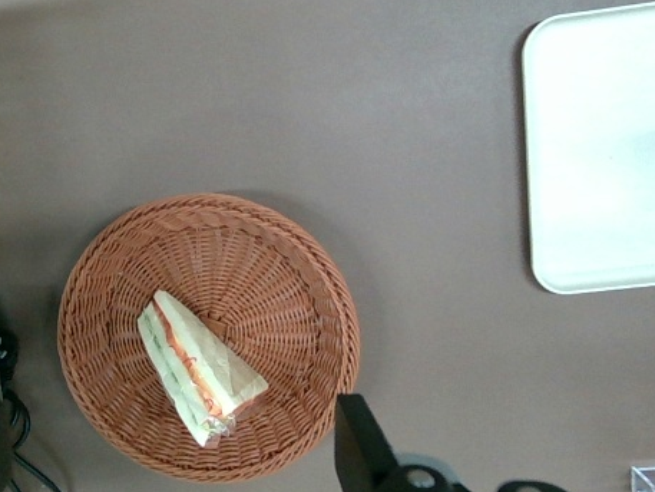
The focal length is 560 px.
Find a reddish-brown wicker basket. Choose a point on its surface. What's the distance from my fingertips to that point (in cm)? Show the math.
Where the fingertips would meet: at (207, 397), depth ≈ 16.3 cm
Reddish-brown wicker basket: at (247, 268), depth ≈ 56.1 cm
Ahead = object depth - fingertip depth = 56.1 - 16.3 = 39.8 cm
Right of the fingertips ≈ 1.0 cm
Down from the fingertips ≈ -0.3 cm
Straight-line distance = sqrt(ahead^2 + right^2 + down^2) = sqrt(39.8^2 + 1.0^2 + (-0.3)^2) = 39.8 cm
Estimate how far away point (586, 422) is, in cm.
57.7
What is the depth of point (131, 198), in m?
0.573
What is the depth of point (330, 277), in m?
0.517
